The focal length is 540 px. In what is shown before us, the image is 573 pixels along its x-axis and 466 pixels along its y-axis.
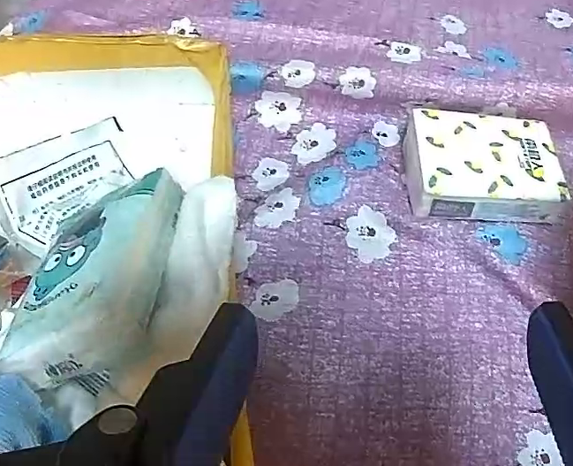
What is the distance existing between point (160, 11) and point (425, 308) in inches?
9.23

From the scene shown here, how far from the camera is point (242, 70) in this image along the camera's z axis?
26.3cm

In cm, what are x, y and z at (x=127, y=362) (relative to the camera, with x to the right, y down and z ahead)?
(-4.5, 3.6, 14.6)

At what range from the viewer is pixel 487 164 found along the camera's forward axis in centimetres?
23.4

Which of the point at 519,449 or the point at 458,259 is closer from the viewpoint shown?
the point at 519,449

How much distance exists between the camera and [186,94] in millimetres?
254

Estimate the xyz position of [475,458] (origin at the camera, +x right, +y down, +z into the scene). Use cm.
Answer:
(6.7, 8.7, 18.5)

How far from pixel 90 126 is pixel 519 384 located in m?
0.22

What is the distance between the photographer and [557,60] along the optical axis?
1.037 ft

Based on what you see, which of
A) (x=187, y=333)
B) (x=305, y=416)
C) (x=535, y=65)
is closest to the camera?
(x=187, y=333)

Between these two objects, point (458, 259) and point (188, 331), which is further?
point (458, 259)

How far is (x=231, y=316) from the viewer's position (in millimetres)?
115

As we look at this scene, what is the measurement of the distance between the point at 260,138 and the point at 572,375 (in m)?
0.21

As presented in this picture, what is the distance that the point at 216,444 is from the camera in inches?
3.62

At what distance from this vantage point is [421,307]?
22.1 centimetres

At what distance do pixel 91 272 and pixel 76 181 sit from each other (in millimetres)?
91

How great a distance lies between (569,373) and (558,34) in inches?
13.02

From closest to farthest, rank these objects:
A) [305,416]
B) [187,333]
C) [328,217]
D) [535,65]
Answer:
[187,333] → [305,416] → [328,217] → [535,65]

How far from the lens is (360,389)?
0.660ft

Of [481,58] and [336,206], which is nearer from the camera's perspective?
[336,206]

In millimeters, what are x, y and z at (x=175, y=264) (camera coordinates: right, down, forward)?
(-34, 10, 164)

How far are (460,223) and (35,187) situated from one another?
18.8cm

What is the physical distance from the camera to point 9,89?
248 mm
